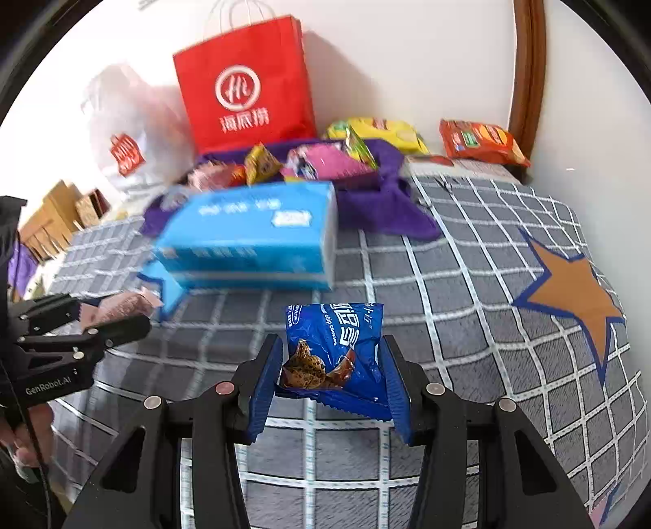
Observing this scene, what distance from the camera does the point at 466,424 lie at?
6.1 centimetres

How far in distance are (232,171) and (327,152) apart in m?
0.146

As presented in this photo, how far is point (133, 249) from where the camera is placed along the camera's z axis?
27.7 centimetres

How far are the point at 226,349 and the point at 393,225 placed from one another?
0.613 feet

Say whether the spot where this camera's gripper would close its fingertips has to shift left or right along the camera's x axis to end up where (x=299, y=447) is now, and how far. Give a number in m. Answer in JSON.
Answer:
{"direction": "left", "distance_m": 0.019}

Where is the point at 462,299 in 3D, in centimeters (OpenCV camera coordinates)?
(10.5, 1.8, 18.1)

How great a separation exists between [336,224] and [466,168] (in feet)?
0.993

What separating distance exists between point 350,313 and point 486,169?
1.403 ft

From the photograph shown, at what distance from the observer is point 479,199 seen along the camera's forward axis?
0.909ft

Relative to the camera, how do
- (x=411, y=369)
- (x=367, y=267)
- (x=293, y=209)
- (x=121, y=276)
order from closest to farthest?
(x=411, y=369), (x=293, y=209), (x=367, y=267), (x=121, y=276)

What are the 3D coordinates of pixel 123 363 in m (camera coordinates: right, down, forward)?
(-0.187, 0.077, 0.158)

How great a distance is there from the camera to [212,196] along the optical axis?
0.705ft

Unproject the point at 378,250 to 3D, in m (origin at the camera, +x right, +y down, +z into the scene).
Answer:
(0.044, -0.025, 0.230)

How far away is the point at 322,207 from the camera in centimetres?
18.5

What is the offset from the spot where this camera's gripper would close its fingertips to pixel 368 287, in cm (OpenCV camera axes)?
(2.9, -2.9, 7.2)

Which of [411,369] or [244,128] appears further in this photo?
[244,128]

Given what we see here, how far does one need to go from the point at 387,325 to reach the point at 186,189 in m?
0.243

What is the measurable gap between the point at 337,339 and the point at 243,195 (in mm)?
159

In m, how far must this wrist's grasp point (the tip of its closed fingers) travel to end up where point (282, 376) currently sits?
0.033

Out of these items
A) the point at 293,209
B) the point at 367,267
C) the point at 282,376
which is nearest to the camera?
the point at 282,376

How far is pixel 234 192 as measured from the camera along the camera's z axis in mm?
213

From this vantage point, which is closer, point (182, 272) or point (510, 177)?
point (182, 272)

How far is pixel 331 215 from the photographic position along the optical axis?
0.661 ft

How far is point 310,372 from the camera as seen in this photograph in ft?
0.351

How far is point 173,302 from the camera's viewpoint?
20.8cm

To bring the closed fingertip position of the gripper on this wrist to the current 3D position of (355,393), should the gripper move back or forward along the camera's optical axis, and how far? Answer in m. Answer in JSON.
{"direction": "back", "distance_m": 0.027}
